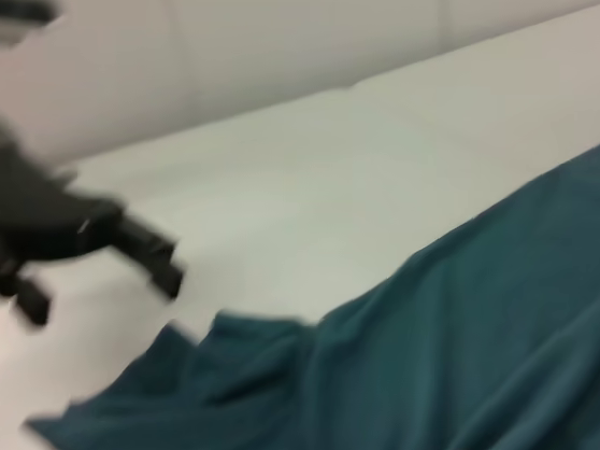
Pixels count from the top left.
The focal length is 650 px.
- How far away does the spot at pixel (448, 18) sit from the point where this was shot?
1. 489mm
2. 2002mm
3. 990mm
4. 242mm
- 3
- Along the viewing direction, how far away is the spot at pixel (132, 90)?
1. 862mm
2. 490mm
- 1
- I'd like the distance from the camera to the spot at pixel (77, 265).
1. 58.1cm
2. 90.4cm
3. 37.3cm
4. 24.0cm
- 1
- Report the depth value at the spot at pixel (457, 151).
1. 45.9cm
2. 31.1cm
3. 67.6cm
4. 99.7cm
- 3
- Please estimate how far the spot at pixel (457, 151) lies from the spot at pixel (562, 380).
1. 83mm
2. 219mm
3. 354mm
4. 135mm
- 3
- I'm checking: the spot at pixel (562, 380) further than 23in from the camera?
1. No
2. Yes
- 1
